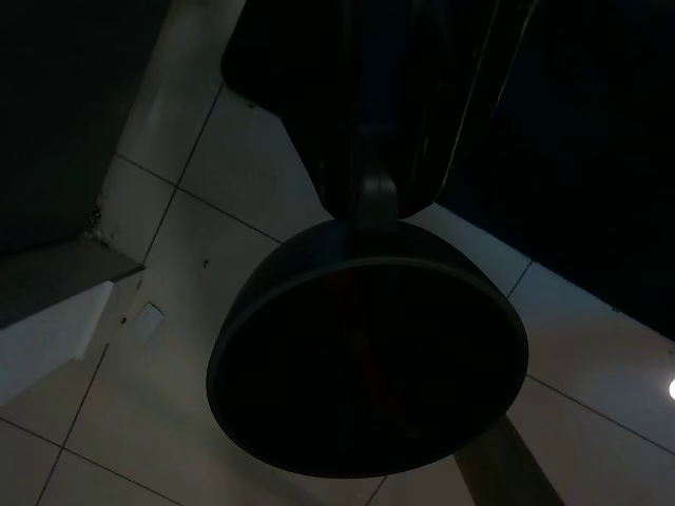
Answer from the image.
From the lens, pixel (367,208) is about 8 centimeters away.
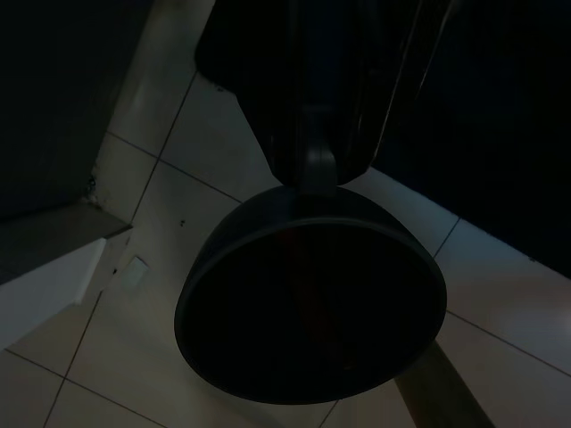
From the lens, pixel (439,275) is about 9 centimeters away.
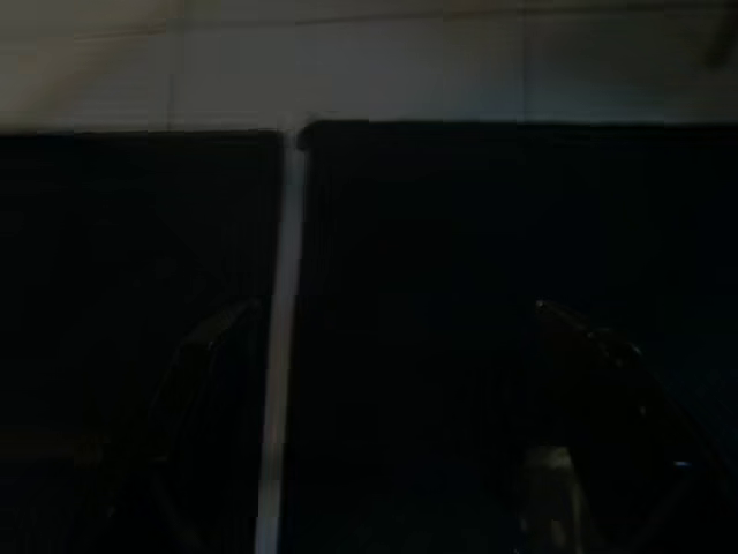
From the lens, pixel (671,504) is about 6 centimeters away.
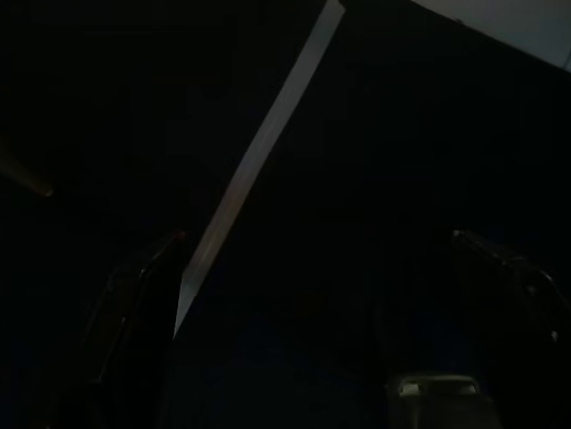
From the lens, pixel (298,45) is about 34 centimeters away.
